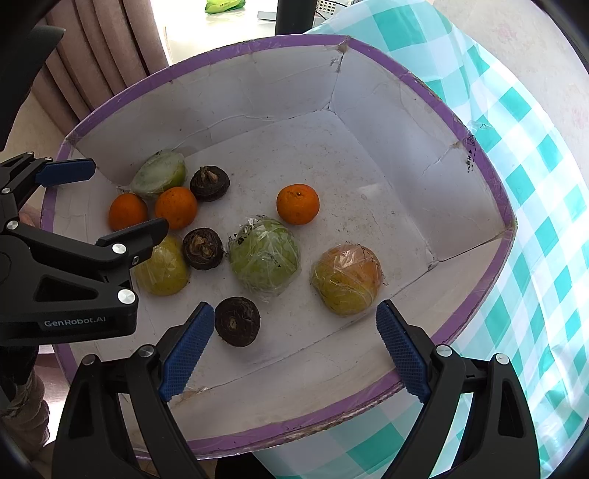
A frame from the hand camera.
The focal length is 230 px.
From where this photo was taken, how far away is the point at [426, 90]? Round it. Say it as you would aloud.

fourteen centimetres

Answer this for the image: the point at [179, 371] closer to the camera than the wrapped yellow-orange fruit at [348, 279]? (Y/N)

Y

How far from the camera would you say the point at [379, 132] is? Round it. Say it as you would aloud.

twenty-two centimetres

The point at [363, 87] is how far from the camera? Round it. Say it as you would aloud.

twenty centimetres

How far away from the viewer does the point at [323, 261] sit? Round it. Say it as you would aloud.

nineteen centimetres

